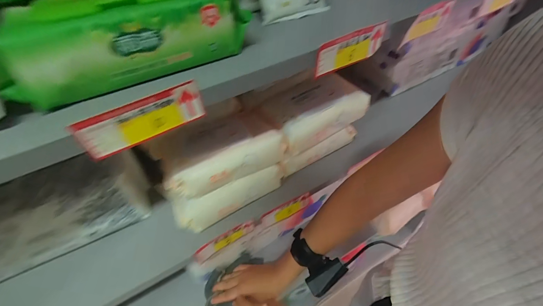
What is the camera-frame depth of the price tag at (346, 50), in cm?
27.5
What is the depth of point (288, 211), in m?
0.418
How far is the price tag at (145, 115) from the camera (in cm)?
20.2
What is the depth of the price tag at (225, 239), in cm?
38.3
